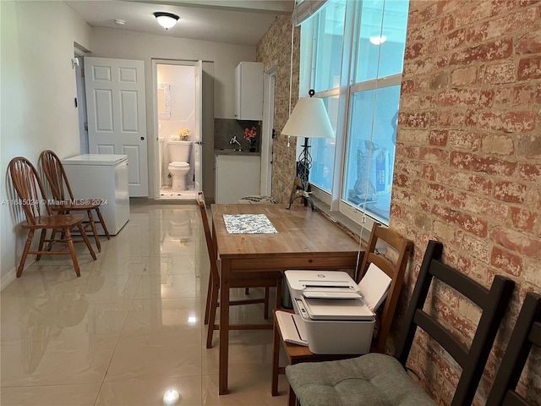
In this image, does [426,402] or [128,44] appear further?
[128,44]

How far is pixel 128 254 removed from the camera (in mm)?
3969

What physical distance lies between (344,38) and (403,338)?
78.1 inches

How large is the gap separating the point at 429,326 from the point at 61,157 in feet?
13.9

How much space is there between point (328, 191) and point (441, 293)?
1738 mm

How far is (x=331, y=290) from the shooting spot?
5.82ft

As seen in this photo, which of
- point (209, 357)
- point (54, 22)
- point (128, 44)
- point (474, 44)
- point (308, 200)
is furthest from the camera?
point (128, 44)

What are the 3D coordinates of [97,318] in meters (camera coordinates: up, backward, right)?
(-0.79, -2.72, -1.18)

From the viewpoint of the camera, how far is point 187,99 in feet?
24.2

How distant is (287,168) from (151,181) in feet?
9.96

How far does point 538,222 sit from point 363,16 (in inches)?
76.9

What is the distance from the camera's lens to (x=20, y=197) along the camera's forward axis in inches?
128

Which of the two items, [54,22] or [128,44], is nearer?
[54,22]

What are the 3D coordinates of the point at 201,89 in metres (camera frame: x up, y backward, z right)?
(1.66, -5.83, -1.01)

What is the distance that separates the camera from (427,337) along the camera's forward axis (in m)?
1.57

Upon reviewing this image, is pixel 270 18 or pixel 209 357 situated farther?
pixel 270 18

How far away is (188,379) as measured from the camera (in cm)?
213

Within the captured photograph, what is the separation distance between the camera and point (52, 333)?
2.51 m

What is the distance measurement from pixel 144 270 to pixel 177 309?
0.85 metres

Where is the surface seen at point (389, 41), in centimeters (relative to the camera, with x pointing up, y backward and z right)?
(89, -221, 66)

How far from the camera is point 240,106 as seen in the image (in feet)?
18.9

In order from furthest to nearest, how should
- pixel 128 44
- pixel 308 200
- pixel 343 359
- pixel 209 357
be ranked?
pixel 128 44 → pixel 308 200 → pixel 209 357 → pixel 343 359

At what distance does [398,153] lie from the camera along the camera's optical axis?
1.80 metres
